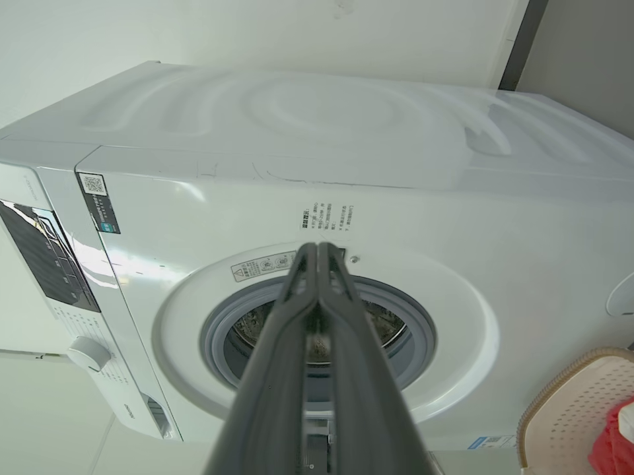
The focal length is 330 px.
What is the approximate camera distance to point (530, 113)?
563 millimetres

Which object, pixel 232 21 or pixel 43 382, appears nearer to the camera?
pixel 232 21

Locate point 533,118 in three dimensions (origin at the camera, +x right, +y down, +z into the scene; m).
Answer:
(0.359, -0.198, 0.531)

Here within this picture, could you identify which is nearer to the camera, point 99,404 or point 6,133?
point 6,133

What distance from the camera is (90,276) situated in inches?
14.16

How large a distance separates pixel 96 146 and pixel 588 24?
0.829m

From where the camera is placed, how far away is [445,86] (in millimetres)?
712

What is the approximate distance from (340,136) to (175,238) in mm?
215

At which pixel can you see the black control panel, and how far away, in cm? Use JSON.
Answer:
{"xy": [42, 258], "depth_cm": 35.3}

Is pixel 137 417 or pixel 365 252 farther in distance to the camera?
pixel 137 417

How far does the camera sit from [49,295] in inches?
15.44

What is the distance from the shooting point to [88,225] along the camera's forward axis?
31.3 cm

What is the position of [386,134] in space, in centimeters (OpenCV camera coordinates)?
(8.5, -12.6, 39.7)

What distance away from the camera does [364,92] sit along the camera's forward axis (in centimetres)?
58.3

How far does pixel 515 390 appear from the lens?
1.697ft

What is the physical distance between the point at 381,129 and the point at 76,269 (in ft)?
1.294

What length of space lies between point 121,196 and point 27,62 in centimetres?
78.5

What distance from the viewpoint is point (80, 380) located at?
1.150 m
